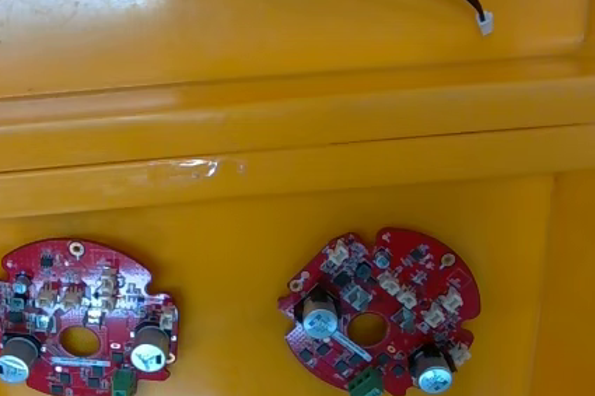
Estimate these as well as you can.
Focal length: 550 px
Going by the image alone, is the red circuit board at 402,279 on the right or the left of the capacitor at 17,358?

right

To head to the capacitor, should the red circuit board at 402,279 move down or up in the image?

down

